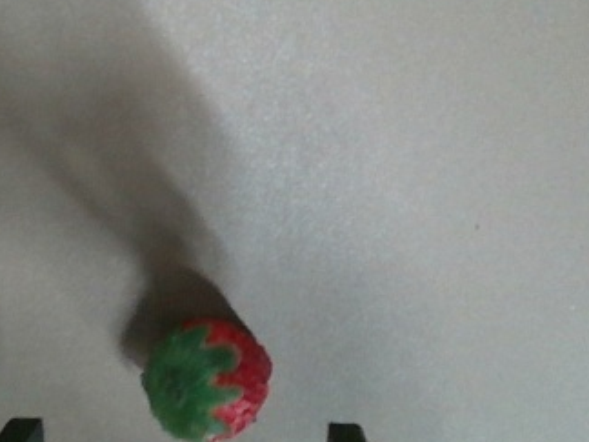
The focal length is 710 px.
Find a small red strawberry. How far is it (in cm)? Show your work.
Position in the image: (208, 381)
Opposite edges: (156, 421), (255, 341)
Size in pixels = √((255 - 156)² + (421 - 341)²) = 127 px
Actual size ≈ 3.2 cm
Depth = focal length × actual size / size in pixels = 710 × 3.2 / 127 = 17.9 cm
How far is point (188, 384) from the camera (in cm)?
17.1
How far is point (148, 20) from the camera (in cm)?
15.2
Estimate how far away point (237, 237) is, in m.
0.181
